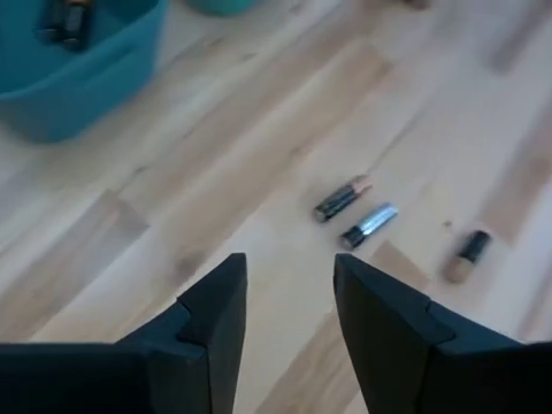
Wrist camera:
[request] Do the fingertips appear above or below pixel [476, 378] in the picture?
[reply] Above.
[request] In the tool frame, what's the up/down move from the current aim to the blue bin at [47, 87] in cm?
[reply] Up by 5.0 cm.
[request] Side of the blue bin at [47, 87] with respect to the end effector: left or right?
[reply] Left.
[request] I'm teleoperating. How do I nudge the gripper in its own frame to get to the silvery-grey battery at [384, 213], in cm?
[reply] Right by 8.9 cm / down by 4.4 cm / forward by 17.1 cm.
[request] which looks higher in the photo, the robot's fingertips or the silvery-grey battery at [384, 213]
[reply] The silvery-grey battery at [384, 213].
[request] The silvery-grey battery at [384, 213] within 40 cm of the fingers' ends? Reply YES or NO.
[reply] YES.
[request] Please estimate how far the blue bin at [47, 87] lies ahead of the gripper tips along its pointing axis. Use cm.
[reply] About 9.9 cm.
